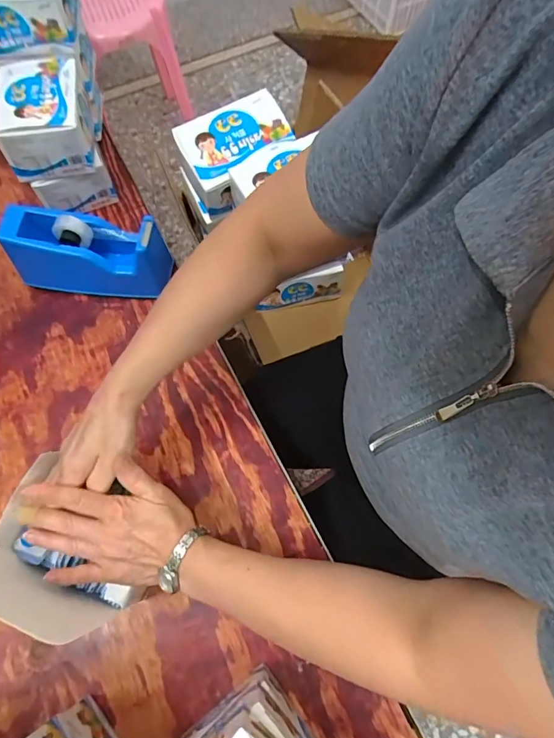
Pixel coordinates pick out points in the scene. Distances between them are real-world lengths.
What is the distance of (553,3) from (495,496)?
8.37 inches

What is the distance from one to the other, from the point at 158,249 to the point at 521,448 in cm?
47.8

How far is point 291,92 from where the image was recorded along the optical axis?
1.77 m

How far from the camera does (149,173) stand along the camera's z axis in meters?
1.63

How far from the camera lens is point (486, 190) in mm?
210

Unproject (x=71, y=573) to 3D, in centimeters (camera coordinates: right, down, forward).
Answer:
(-18.9, 18.7, 38.5)

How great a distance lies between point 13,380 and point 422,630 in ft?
1.80

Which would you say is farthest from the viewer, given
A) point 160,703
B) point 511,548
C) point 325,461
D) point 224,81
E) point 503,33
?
point 224,81

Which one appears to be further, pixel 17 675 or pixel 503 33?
pixel 17 675

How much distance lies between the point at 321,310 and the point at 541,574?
628 mm

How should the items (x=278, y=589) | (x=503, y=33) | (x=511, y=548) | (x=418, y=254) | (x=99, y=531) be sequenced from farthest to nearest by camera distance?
(x=99, y=531), (x=278, y=589), (x=418, y=254), (x=511, y=548), (x=503, y=33)

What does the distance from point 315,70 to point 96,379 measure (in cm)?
81.5

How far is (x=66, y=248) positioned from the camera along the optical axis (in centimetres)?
54.4

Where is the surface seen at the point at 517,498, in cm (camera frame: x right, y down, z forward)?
(11.4, 6.2, 21.5)

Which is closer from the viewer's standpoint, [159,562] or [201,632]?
[159,562]

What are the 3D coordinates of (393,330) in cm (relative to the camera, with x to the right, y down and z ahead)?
(7.2, -2.4, 28.0)

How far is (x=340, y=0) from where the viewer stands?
196.6 centimetres

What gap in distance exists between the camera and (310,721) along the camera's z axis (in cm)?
42.5

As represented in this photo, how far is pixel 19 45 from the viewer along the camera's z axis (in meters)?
0.60

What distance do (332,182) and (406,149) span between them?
61 millimetres

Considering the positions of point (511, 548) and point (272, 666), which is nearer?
point (511, 548)

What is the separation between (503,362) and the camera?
228 mm

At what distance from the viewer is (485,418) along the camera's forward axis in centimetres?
23.7
